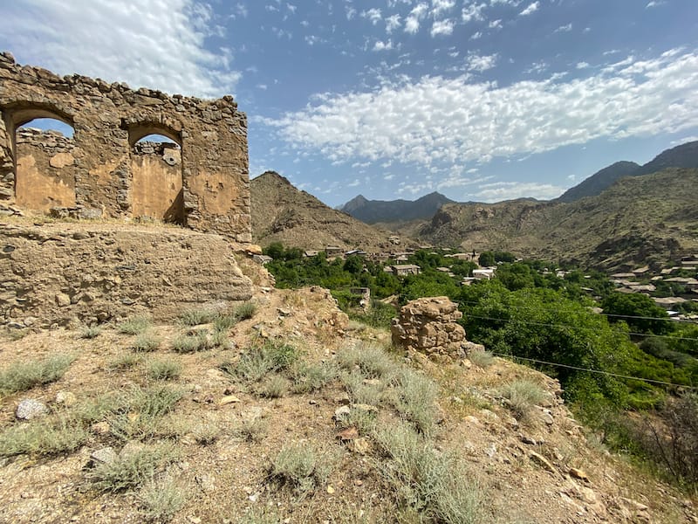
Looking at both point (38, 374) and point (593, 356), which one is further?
point (593, 356)

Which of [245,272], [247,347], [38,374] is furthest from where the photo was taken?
[245,272]

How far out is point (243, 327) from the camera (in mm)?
5219

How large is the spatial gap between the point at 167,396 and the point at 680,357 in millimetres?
33144

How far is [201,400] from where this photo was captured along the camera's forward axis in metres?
3.25

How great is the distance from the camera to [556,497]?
106 inches

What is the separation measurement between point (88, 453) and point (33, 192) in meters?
8.79

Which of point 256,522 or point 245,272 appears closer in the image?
point 256,522

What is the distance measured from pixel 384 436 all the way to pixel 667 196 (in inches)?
3167

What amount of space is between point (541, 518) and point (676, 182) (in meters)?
85.6

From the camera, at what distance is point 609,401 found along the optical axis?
12.3 m

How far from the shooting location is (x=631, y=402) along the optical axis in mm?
15969

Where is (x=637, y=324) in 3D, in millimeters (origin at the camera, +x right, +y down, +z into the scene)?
(26276, 5685, 27578)

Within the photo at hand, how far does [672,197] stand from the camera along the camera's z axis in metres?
55.2

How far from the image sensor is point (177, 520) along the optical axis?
199 centimetres

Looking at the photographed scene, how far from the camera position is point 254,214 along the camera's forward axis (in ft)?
205

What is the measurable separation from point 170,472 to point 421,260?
60339 millimetres

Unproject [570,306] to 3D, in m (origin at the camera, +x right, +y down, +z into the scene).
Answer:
(11.72, 2.33, 16.03)

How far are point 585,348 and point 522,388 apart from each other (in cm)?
1066

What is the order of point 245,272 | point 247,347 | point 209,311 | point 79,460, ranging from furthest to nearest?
point 245,272 → point 209,311 → point 247,347 → point 79,460

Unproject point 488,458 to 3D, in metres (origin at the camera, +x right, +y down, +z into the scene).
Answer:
(1.39, 1.97, 3.03)

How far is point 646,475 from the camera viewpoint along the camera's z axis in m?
4.28

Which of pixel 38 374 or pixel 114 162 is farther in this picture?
pixel 114 162
